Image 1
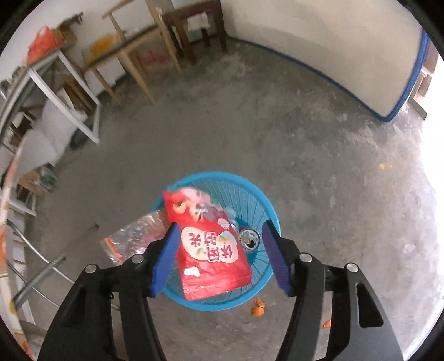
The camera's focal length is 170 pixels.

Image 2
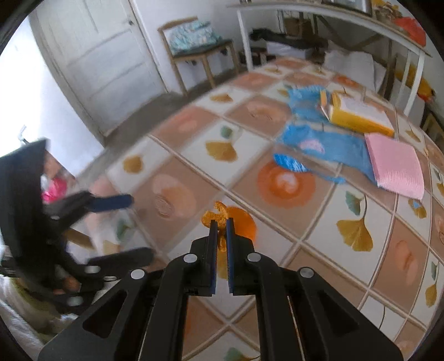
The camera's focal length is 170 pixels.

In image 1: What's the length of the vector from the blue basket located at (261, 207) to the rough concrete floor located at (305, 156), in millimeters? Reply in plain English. Between the blue basket located at (261, 207) and the rough concrete floor located at (305, 156), the distance is 355 millimetres.
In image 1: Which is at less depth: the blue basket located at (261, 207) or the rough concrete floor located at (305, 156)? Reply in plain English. From the camera's viewpoint, the closer of the blue basket located at (261, 207) and the rough concrete floor located at (305, 156) is the blue basket.
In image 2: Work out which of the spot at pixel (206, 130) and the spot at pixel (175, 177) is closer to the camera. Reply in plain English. Of the spot at pixel (175, 177) and the spot at pixel (206, 130), the one nearer the lens is the spot at pixel (175, 177).
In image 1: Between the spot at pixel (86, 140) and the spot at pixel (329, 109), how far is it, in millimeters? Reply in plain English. Between the spot at pixel (329, 109) and the spot at pixel (86, 140), the distance is 1477 millimetres.
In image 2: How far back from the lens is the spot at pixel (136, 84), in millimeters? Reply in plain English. The depth at the spot at pixel (136, 84) is 1291 millimetres.
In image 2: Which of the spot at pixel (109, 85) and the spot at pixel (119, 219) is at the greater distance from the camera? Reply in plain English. Between the spot at pixel (109, 85) and the spot at pixel (119, 219), the greater distance from the camera belongs to the spot at pixel (109, 85).
